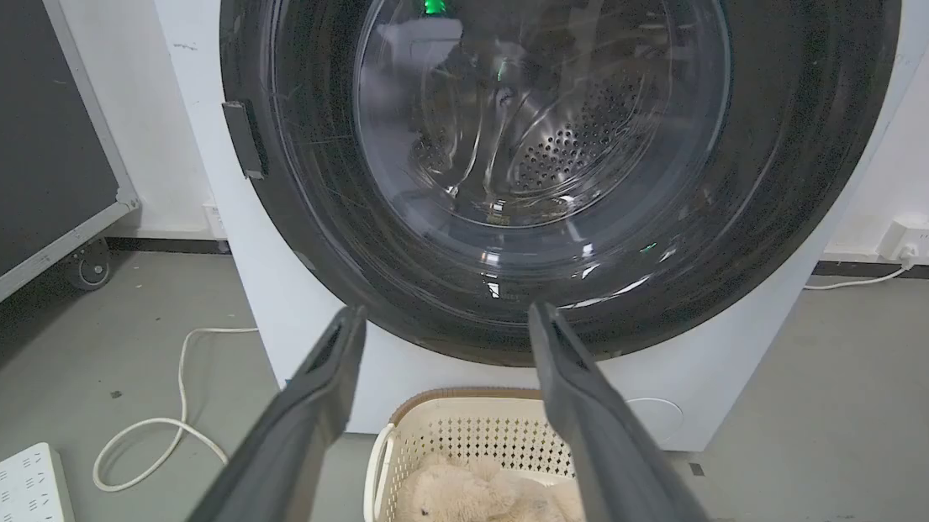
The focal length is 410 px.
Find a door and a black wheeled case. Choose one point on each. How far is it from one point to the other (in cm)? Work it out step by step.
Door: at (799, 168), depth: about 30.0 cm
Black wheeled case: at (7, 159), depth: about 73.0 cm
Gap in the image plane: about 112.4 cm
Depth gap = 73.0 - 30.0 = 43.0 cm
Distance = sqrt(gap in the image plane^2 + depth gap^2) = sqrt(112.4^2 + 43.0^2) = 120.3 cm
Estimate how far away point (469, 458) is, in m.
0.572
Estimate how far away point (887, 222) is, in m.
0.906
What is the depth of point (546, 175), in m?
0.407
